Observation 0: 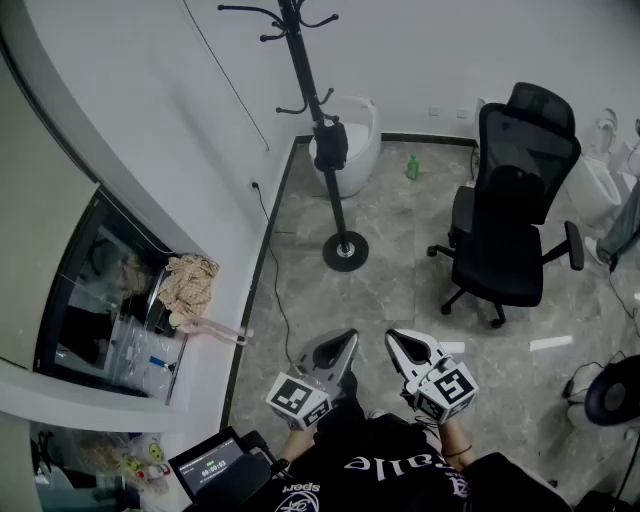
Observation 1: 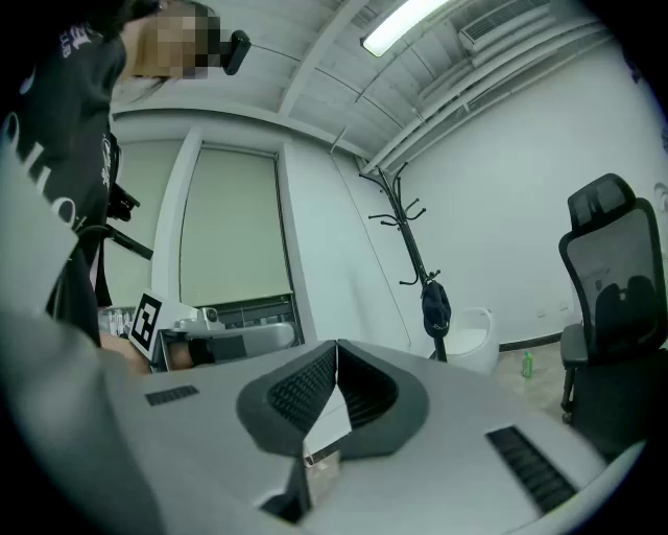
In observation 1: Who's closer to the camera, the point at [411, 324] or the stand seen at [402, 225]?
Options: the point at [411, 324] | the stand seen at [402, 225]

the stand seen at [402, 225]

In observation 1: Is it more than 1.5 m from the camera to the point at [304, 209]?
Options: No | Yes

No

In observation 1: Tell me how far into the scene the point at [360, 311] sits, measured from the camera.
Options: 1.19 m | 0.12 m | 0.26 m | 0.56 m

1.19 m

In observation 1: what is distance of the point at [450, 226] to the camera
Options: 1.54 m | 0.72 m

1.54 m

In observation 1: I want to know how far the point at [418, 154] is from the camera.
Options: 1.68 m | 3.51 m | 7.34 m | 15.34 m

1.68 m

